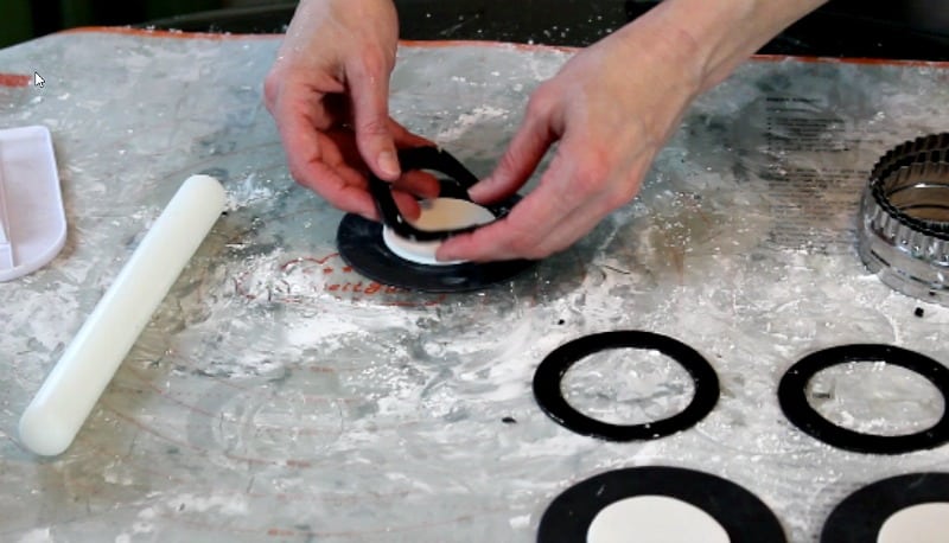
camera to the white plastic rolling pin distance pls 95.8 cm.
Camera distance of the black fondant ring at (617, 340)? 96.6 cm.
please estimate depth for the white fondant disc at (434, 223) 103.1 cm.
